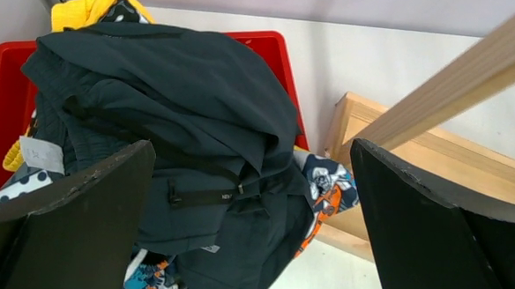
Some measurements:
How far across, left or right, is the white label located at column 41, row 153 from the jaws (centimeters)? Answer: 18.8 centimeters to the left.
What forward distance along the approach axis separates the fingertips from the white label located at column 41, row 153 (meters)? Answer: Approximately 0.080 meters.
